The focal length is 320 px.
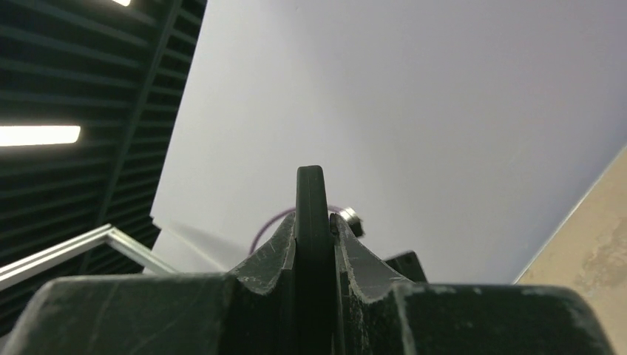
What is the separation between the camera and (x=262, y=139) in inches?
32.28

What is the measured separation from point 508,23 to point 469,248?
0.475 meters

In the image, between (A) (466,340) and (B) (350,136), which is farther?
(B) (350,136)

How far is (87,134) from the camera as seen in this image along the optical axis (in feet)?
7.298

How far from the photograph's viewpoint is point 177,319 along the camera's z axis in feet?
0.115

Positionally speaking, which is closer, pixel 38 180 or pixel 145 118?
pixel 38 180

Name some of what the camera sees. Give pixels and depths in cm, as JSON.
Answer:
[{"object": "phone", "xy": [312, 192], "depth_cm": 12.7}]

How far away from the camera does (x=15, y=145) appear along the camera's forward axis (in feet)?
5.906

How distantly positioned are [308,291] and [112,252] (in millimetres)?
3751

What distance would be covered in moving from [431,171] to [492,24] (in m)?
0.313

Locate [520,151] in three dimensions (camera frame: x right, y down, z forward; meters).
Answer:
(0.418, -0.062, 0.660)

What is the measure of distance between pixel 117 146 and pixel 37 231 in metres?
0.792

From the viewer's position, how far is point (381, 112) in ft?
2.336

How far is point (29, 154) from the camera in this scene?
1951mm

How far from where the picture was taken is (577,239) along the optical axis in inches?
21.90

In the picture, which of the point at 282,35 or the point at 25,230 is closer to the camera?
the point at 282,35

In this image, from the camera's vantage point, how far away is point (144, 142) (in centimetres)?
271.1

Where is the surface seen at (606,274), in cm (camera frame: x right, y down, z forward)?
(42.5, 13.6, 46.9)
